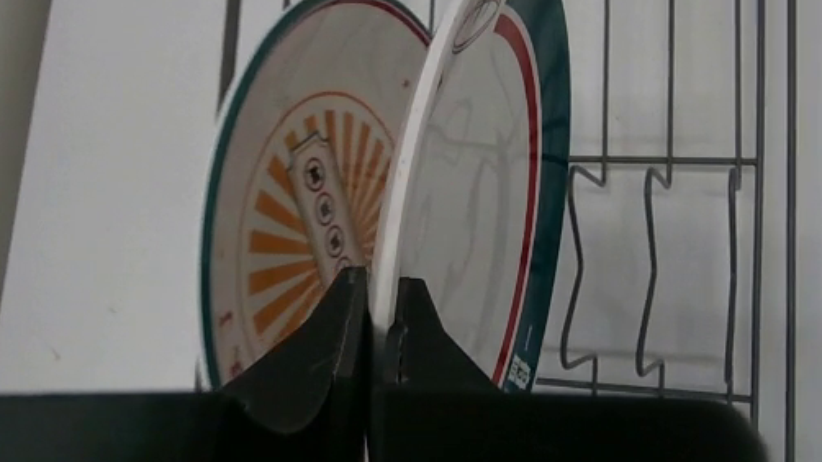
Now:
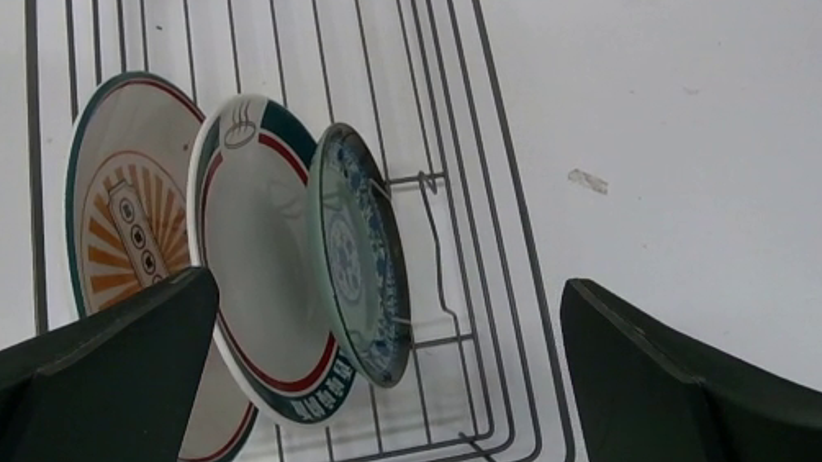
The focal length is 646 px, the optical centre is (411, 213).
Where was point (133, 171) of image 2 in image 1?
[331, 119]
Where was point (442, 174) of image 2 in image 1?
[755, 159]
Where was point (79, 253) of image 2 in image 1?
[232, 242]
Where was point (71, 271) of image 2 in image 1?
[215, 276]
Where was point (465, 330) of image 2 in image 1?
[743, 379]
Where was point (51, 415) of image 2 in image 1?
on the gripper
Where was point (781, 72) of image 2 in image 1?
out of view
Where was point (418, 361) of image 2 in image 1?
hidden
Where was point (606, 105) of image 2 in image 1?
out of view
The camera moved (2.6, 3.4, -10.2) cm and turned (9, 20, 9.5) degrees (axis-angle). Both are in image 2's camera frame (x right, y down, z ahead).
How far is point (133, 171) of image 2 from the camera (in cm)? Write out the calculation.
Match in image 1: (331, 119)
Lens distortion: small
Without the rotation = (331, 119) rotated by (-9, -20, -9.5) degrees = (76, 253)
Shift in y = 253 − 171 = 82 px
Pixels from centre = 253 − 213 = 40 px
Depth = (focal length × move down − pixels from centre × move ahead) / shift = (646 × 3.4 − 40 × (-10.2)) / 82 = (2196.4 − (-408)) / 82 = 2604.4 / 82 = 31.8 cm
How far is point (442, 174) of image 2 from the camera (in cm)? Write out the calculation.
Match in image 1: (755, 159)
Lens distortion: small
Without the rotation = (755, 159) rotated by (-9, -20, -9.5) degrees = (498, 229)
Shift in x = 498 − 442 = 56 px
Pixels from centre = 498 − 411 = 87 px
Depth = (focal length × move right − pixels from centre × move ahead) / shift = (646 × 2.6 − 87 × (-10.2)) / 56 = (1679.6 − (-887.4)) / 56 = 2567 / 56 = 45.8 cm
